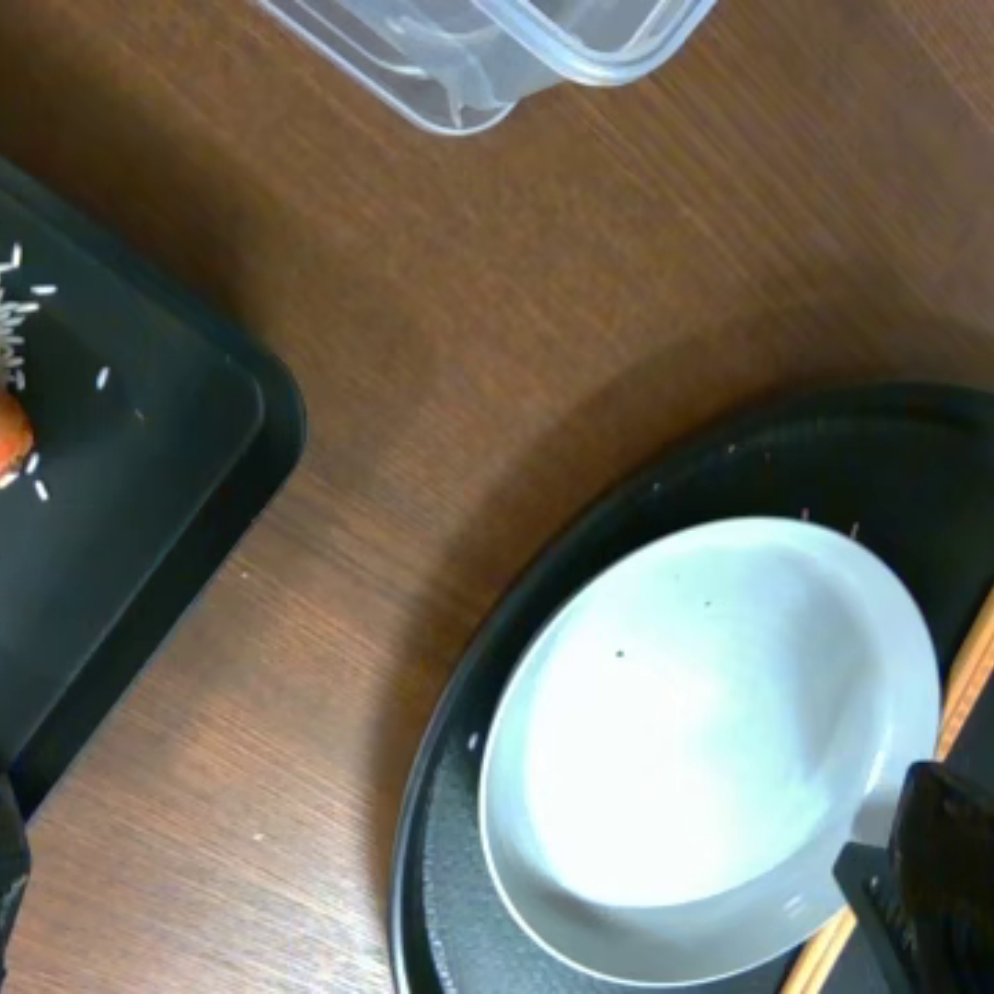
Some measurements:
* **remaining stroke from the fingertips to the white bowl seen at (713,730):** 7.9 inches
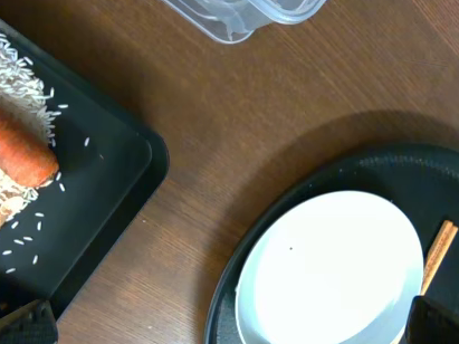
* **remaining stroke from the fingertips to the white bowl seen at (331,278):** 7.9 inches
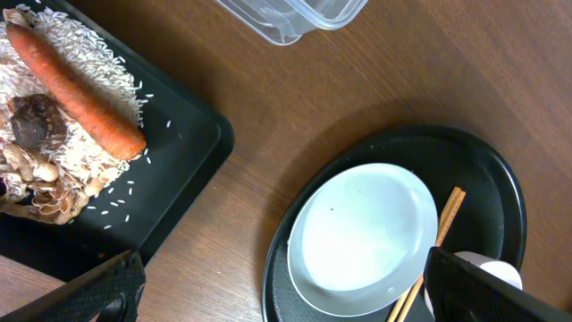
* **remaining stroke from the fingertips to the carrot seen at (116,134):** 5.6 inches
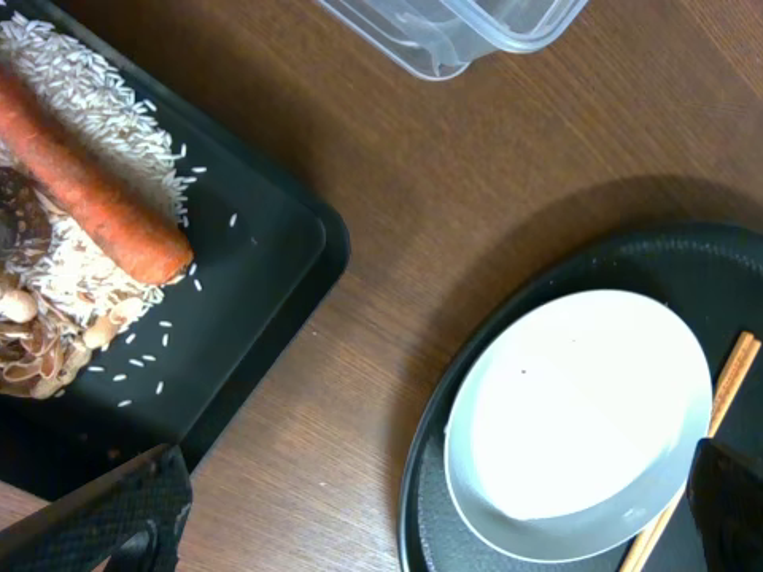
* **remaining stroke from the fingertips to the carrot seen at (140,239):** 5.6 inches
